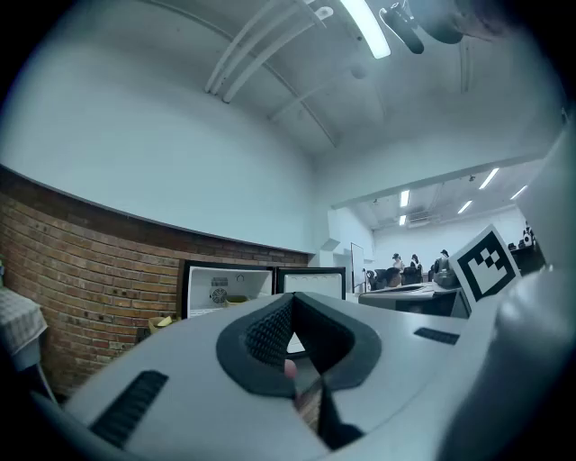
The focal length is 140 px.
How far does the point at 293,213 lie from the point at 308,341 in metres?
1.584

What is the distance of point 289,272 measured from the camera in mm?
658

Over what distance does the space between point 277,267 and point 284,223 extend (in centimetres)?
87.6

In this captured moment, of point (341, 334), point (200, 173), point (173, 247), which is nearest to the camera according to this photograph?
point (341, 334)

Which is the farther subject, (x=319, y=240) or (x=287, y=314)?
(x=319, y=240)

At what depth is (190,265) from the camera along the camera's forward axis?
412mm

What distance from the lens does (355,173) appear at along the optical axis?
71.75 inches

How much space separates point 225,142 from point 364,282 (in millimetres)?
3789

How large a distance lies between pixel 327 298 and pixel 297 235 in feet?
5.039

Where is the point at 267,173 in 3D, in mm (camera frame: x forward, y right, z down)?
(1405, -229, -603)

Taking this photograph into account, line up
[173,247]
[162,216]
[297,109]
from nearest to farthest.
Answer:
1. [162,216]
2. [173,247]
3. [297,109]

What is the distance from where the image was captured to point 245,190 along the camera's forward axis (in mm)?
1153

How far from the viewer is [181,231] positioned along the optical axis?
0.803 meters

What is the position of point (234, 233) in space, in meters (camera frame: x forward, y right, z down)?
(1.016, -0.424, 0.039)

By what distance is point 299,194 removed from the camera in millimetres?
1812

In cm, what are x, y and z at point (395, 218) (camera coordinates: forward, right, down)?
(456.0, 421.6, -41.0)

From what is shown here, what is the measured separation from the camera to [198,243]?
888mm

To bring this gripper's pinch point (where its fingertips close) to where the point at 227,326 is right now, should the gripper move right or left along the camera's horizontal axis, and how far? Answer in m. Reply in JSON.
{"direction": "left", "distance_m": 0.041}

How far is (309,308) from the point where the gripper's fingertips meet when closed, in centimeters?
2.6

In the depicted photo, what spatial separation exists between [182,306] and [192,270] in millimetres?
133

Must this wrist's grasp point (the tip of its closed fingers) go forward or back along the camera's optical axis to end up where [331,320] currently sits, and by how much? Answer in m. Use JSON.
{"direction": "back", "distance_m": 0.043}

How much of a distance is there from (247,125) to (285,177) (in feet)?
2.493

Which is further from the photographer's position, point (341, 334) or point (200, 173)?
point (200, 173)

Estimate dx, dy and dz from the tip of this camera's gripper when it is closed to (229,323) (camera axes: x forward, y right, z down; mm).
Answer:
(-48, -40, -2)

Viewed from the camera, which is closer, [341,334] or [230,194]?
[341,334]

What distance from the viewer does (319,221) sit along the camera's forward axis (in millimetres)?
1946

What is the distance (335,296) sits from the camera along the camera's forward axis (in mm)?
699
